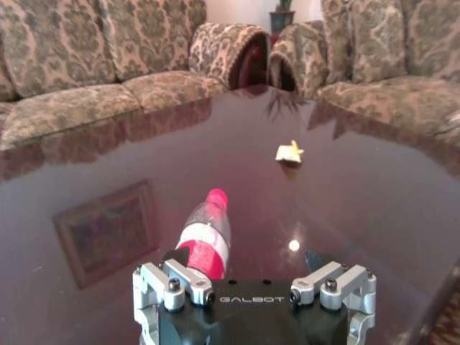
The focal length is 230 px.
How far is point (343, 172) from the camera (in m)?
0.518
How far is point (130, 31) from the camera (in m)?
1.563
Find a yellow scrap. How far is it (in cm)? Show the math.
Pixel: (289, 152)
Opposite edges: (278, 149), (302, 152)
Apparent span = sqrt((302 - 278)**2 + (152 - 149)**2) = 24 px
Physical span ~ 6.1 cm
Depth = focal length * physical span / apparent span = 230 * 6.1 / 24 = 58.5 cm
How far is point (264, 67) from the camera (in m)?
1.536
